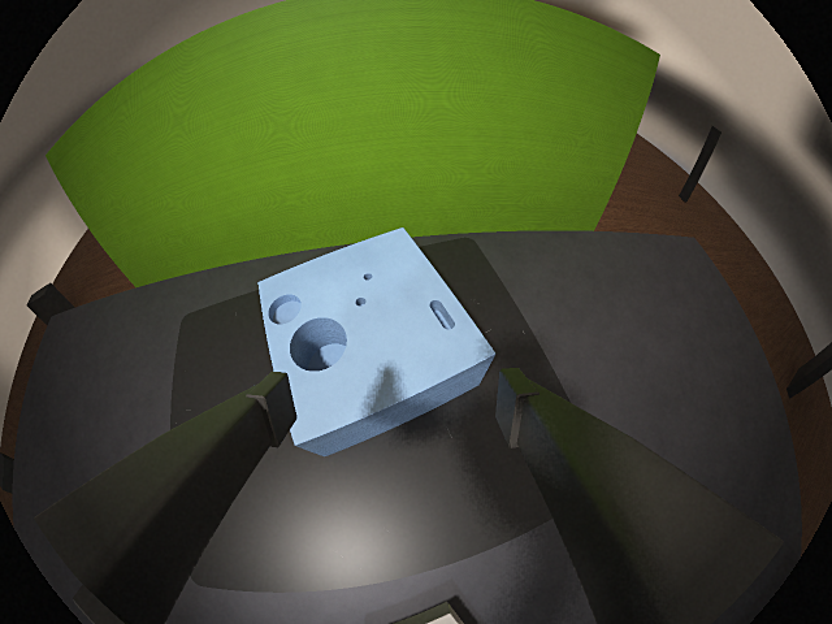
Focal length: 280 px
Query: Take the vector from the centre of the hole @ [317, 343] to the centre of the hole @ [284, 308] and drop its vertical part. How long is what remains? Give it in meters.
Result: 0.052 m
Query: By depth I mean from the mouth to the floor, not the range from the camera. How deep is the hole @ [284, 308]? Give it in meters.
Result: 0.011 m
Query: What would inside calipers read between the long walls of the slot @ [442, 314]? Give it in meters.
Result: 0.011 m
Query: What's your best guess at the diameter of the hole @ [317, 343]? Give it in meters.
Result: 0.049 m
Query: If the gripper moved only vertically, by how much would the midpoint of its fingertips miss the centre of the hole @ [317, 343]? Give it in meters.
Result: 0.101 m
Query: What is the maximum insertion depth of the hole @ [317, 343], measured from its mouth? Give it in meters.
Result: 0.046 m
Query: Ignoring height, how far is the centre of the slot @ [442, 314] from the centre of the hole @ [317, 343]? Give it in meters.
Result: 0.104 m
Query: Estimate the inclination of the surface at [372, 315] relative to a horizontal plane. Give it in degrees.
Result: 0°
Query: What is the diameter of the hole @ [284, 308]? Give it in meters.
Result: 0.033 m
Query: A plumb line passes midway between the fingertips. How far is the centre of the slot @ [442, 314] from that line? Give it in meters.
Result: 0.104 m
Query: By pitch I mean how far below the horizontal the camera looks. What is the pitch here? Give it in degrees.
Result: 55°
